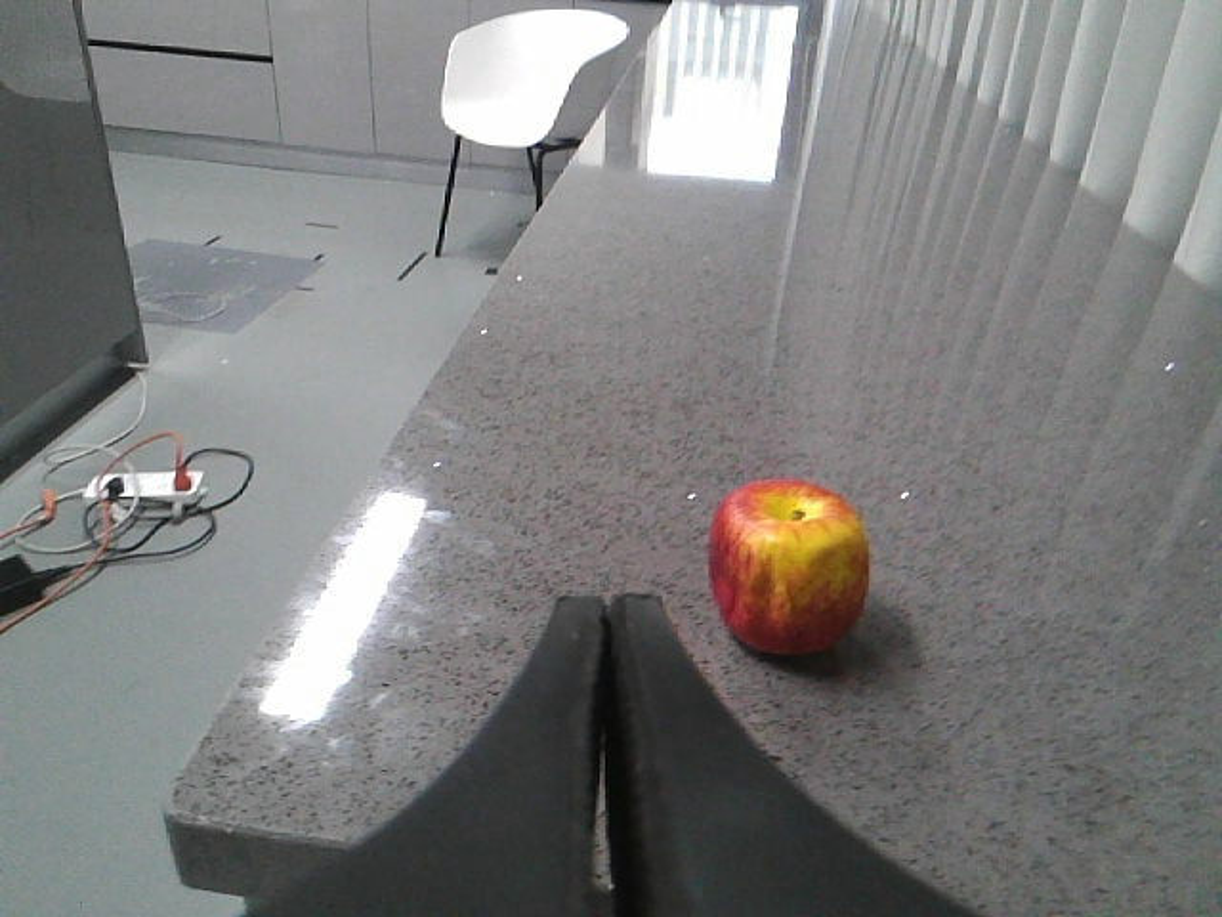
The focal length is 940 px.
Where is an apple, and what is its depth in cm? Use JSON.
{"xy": [787, 539], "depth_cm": 39.2}
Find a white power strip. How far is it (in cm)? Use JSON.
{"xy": [155, 486], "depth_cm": 192.0}
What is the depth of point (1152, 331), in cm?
80.2
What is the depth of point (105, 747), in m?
1.398
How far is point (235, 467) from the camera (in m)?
2.072
